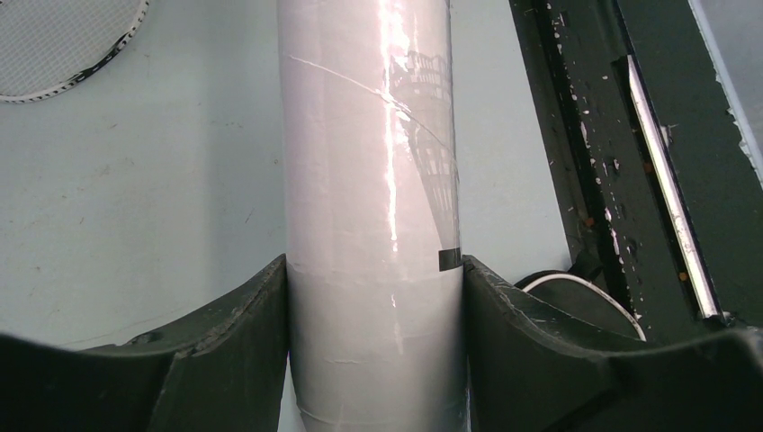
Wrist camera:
tool tip to the tube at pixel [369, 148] - 5.6 cm.
